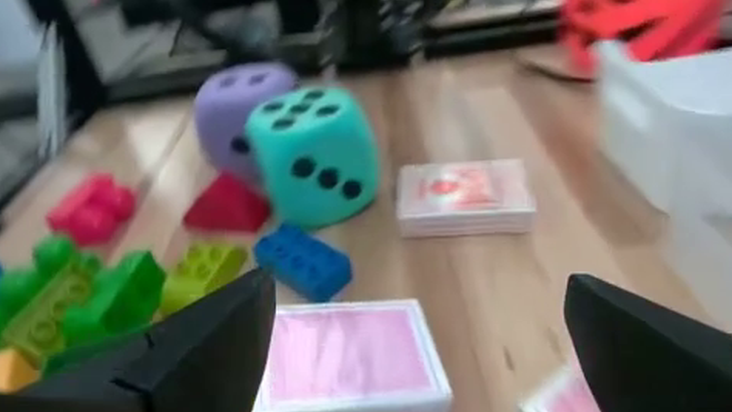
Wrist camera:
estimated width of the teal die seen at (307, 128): 8.3 centimeters
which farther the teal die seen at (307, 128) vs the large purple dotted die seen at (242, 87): the large purple dotted die
